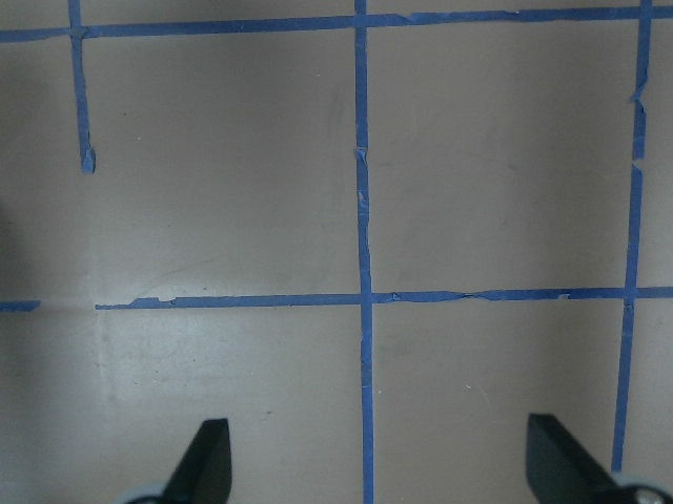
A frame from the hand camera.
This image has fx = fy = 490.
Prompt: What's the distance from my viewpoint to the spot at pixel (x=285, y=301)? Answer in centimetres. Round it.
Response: About 45cm.

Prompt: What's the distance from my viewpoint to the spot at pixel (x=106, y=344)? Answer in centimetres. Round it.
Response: About 46cm.

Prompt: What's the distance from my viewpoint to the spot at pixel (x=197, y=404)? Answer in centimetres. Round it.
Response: About 46cm.

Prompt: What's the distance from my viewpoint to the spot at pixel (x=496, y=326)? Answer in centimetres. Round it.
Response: About 45cm.

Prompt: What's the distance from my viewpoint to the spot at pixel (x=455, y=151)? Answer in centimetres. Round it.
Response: About 42cm.

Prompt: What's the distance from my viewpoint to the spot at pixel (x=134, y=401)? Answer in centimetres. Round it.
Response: About 46cm.

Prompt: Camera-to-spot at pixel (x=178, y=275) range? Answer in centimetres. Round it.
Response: About 44cm.

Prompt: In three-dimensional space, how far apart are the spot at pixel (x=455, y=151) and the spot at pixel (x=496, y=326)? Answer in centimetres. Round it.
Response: About 16cm.

